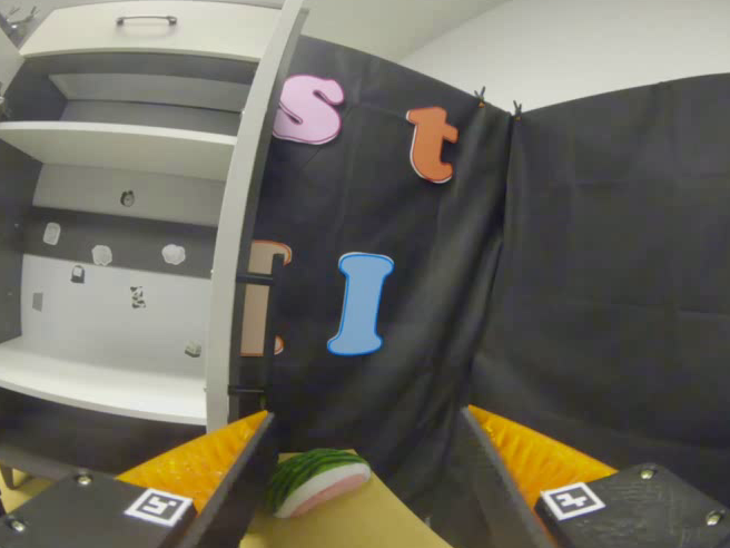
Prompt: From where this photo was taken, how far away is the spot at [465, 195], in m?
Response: 1.023

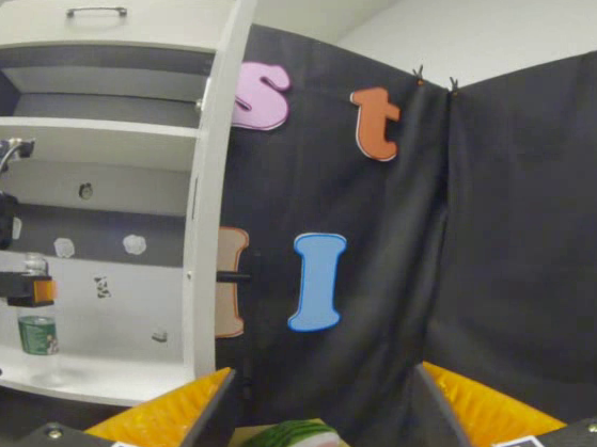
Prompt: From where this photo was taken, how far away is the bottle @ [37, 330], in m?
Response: 0.354

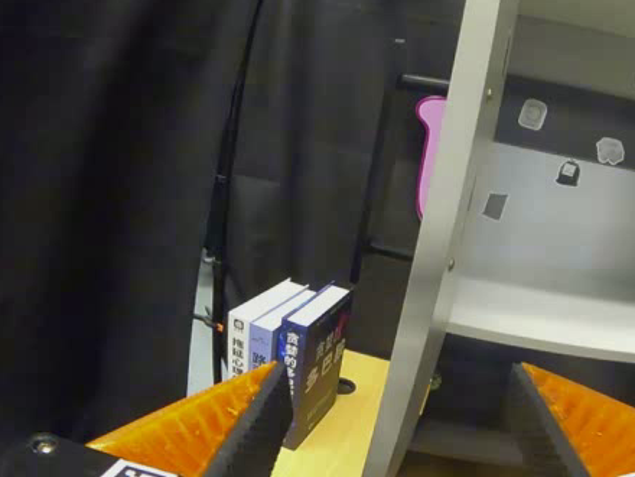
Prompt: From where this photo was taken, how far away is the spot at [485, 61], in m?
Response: 0.164

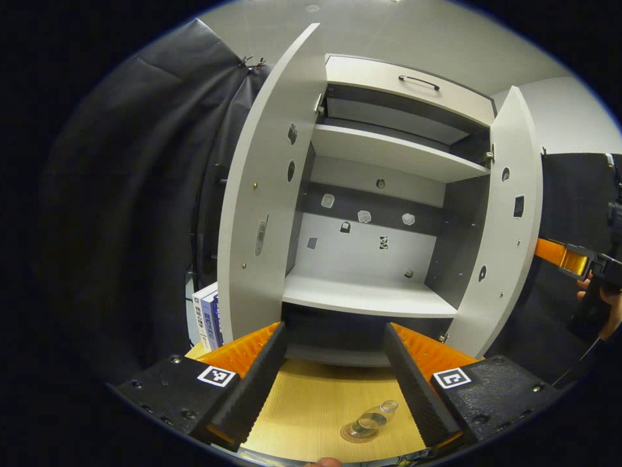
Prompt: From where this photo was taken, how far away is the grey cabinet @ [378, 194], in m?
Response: 0.660

